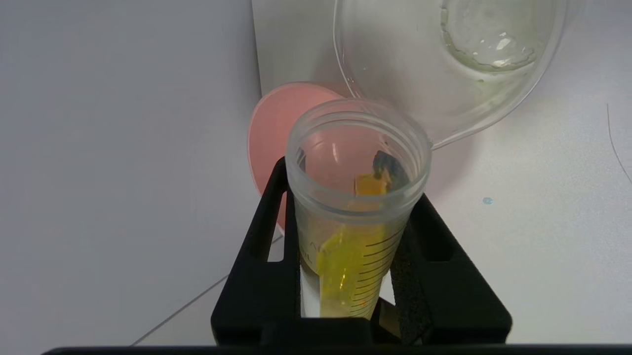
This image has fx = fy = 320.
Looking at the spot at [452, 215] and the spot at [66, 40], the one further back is the spot at [452, 215].
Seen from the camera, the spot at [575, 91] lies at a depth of 6.9 inches.
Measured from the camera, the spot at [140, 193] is 10.8 inches away.
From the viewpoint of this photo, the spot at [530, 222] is 8.6 inches away.
